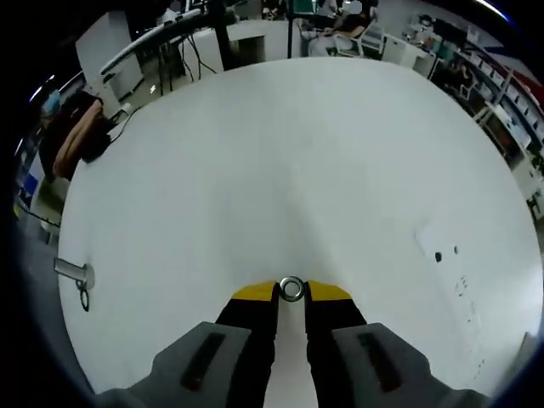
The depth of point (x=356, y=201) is 6.4 in.
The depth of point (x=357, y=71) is 13.1 in.
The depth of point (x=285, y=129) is 8.3 in.
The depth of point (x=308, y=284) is 4.2 in.
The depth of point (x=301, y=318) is 4.6 in.
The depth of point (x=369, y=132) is 8.4 in.
